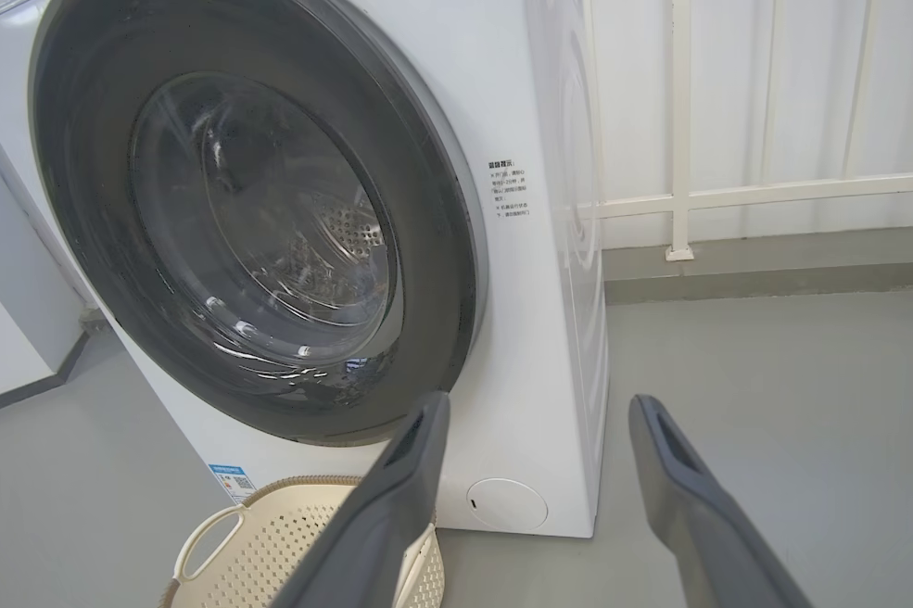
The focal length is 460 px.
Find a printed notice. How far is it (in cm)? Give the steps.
Location: (507, 176)
Opposite edges: (505, 159), (512, 216)
Size in the image = sqrt((512 - 505)**2 + (216 - 159)**2) = 57 px
True size ~ 4.6 cm
Depth = focal length * true size / size in the image = 460 * 4.6 / 57 = 37.1 cm
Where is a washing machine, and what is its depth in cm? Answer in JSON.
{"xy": [300, 162], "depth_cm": 44.6}
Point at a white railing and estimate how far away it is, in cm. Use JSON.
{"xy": [679, 201], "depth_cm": 113.7}
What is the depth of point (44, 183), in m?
0.437
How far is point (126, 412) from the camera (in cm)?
108.8
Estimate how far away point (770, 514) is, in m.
0.596
